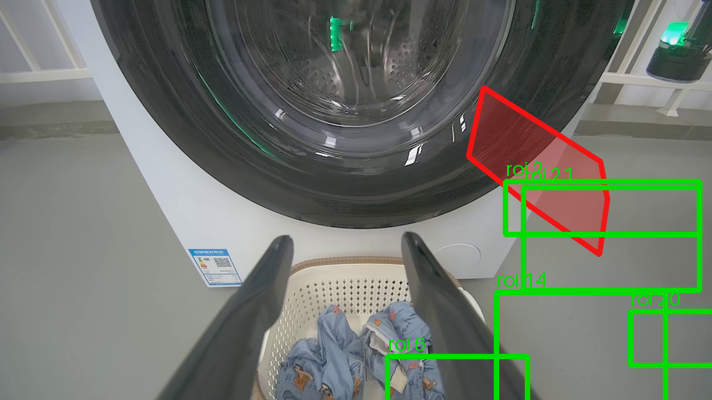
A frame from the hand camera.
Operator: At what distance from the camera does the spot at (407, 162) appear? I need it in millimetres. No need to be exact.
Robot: Approx. 350 mm.
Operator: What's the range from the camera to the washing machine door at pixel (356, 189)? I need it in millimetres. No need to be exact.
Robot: Approx. 356 mm.
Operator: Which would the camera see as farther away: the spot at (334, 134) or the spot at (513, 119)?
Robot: The spot at (334, 134).
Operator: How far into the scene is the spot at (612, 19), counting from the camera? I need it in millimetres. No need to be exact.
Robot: Approx. 224 mm.
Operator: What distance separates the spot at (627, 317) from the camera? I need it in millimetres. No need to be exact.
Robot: Approx. 502 mm.
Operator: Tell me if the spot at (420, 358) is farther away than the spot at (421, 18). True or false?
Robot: True.
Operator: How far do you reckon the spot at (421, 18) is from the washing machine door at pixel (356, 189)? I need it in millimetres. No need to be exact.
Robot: Approx. 210 mm.
